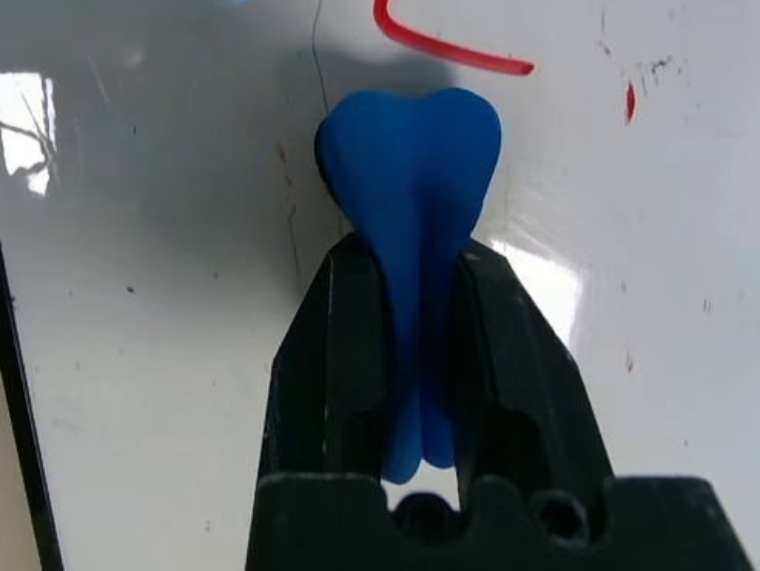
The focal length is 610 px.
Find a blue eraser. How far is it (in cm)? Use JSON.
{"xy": [407, 159], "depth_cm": 10.7}
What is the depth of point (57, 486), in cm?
14.4
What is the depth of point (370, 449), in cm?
7.7
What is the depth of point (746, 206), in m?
0.14
